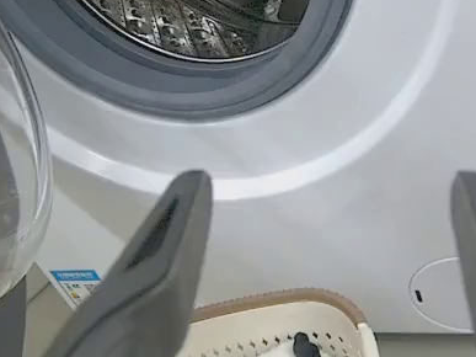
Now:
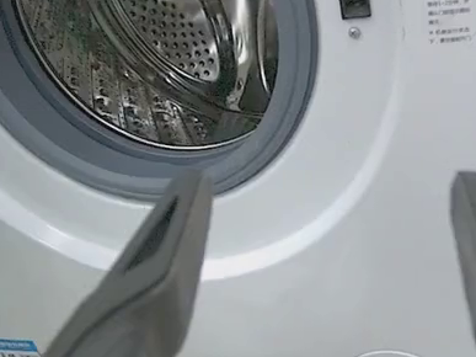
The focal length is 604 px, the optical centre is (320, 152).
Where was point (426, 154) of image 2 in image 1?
out of view
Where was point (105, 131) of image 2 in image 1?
[140, 50]
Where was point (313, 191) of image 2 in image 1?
[367, 92]
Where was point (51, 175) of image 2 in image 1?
[89, 100]
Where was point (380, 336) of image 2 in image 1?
[450, 243]
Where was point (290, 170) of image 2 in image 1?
[341, 71]
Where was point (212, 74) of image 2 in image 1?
out of view
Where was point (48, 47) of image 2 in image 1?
out of view
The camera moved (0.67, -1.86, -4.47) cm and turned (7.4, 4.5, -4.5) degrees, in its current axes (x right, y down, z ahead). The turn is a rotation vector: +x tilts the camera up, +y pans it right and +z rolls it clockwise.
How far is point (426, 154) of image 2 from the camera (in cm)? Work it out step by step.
Same point in image 1: out of view, so can't triangulate
Depth ≈ 47.5 cm
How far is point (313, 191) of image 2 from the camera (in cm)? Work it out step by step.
Same point in image 1: (367, 92)
Lens distortion: small
Corrected for the turn = (367, 92) rotated by (-7.4, -4.5, 4.5) degrees = (321, 172)
Disparity in y = 172 - 191 = -19 px
Pixels from centre = 172 - 152 = 20 px
Depth = (focal length × move down - pixels from centre × move ahead) / disparity = (604 × (-1.86) - 20 × (-4.47)) / (-19) = (-1123.44 - (-89.4)) / (-19) = -1034.04 / (-19) = 54.4 cm
